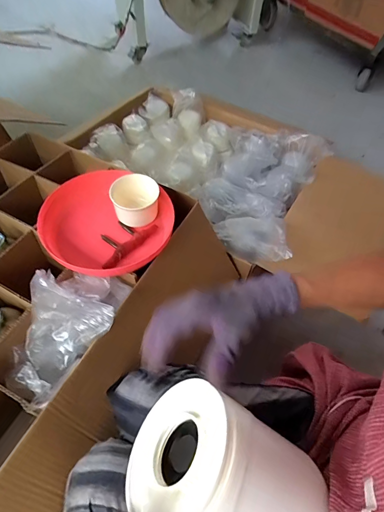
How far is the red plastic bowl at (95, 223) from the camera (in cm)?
57.6
